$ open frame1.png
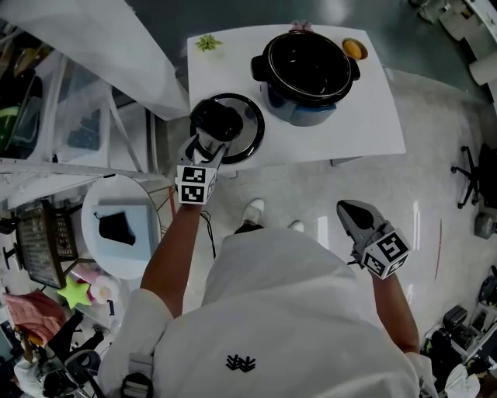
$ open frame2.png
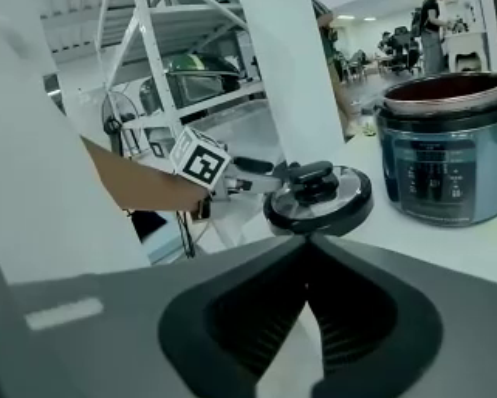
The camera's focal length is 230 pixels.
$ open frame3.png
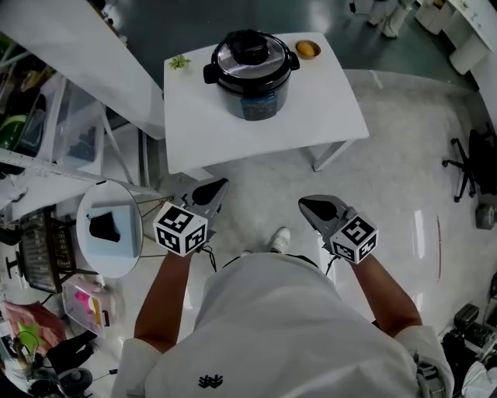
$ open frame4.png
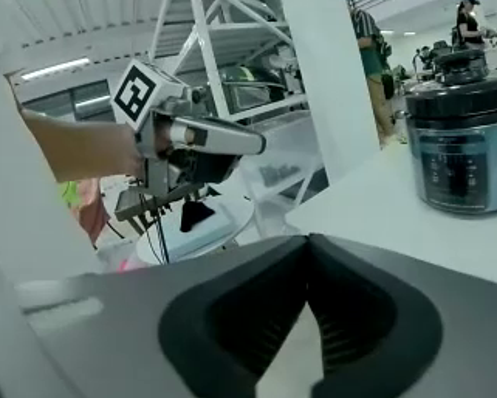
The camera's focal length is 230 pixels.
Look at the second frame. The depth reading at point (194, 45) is one hundred sixty-one centimetres.
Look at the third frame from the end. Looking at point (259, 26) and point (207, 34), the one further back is point (207, 34).
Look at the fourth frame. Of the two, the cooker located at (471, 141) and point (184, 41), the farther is point (184, 41).
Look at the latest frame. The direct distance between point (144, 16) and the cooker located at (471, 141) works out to four hundred fifty-three centimetres.
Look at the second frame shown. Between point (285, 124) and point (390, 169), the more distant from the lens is point (285, 124).
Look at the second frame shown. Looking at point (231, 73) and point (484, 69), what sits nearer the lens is point (231, 73).
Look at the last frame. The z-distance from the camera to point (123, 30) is three hundred twenty-five centimetres.
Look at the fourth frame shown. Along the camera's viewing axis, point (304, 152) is one hundred twenty-seven centimetres out.
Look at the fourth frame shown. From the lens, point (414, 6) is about three hundred fifty-eight centimetres away.
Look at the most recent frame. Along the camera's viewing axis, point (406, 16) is four hundred two centimetres out.
